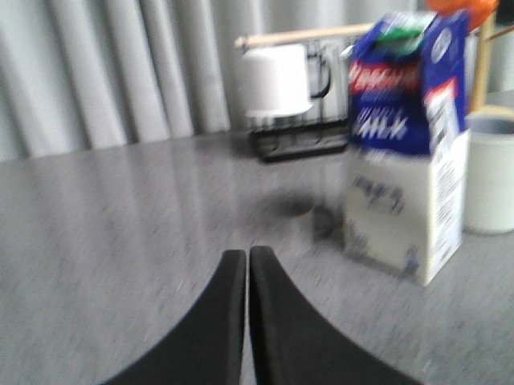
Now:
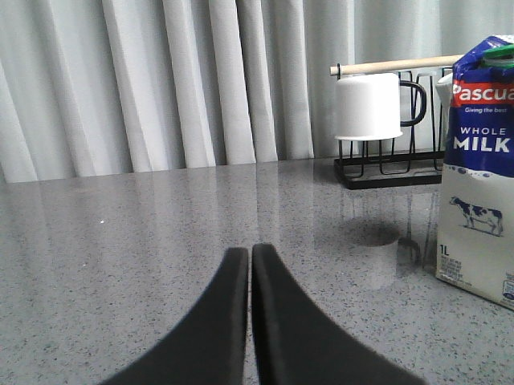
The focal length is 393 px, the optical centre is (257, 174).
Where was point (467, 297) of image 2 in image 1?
[372, 272]
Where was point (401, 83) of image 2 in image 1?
[308, 55]
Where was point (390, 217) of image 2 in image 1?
[304, 192]
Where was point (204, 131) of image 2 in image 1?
[107, 108]
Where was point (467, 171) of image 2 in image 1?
[368, 153]
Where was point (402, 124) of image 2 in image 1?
[311, 96]
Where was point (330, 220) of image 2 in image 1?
[248, 196]
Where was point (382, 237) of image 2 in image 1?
[296, 214]
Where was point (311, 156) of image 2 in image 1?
[225, 129]
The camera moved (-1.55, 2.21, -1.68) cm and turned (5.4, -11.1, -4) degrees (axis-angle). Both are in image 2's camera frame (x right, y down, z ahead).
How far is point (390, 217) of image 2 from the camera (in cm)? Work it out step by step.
Match in image 1: (304, 192)
Lens distortion: small
Corrected for the turn = (304, 192) rotated by (-5.4, 11.1, 4) degrees = (382, 237)
Shift in y = 237 - 217 = 20 px
Pixels from centre = 237 - 174 = 63 px
Depth = (focal length × move down - pixels from centre × move ahead) / shift = (393 × 2.21 - 63 × (-1.68)) / 20 = (868.53 - (-105.84)) / 20 = 974.37 / 20 = 48.7 cm
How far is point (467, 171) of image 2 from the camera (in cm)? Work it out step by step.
Match in image 1: (368, 153)
Lens distortion: small
Corrected for the turn = (368, 153) rotated by (-5.4, 11.1, 4) degrees = (456, 201)
Shift in y = 201 - 171 = 30 px
Pixels from centre = 201 - 174 = 27 px
Depth = (focal length × move down - pixels from centre × move ahead) / shift = (393 × 2.21 - 27 × (-1.68)) / 30 = (868.53 - (-45.36)) / 30 = 913.89 / 30 = 30.5 cm
